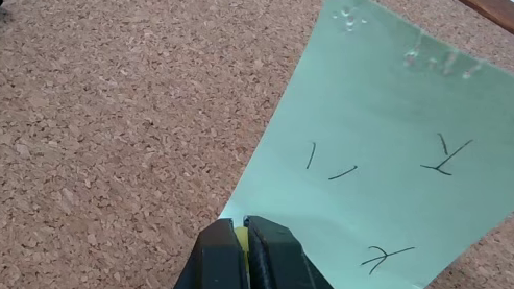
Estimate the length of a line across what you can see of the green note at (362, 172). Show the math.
Physical size ~ 5.4 cm
Edges: (269, 124), (481, 235)
Size in the image = sqrt((481 - 269)**2 + (235 - 124)**2) = 239 px
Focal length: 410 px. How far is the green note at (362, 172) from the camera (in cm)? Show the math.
Distance from the camera = focal length * physical size / size in the image = 410 * 5.4 / 239 = 9.3 cm
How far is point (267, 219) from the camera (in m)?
0.104
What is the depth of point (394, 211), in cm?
9.7
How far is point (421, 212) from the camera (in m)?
0.094
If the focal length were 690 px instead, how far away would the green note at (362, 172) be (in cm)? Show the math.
Distance from the camera = focal length * physical size / size in the image = 690 * 5.4 / 239 = 15.6 cm
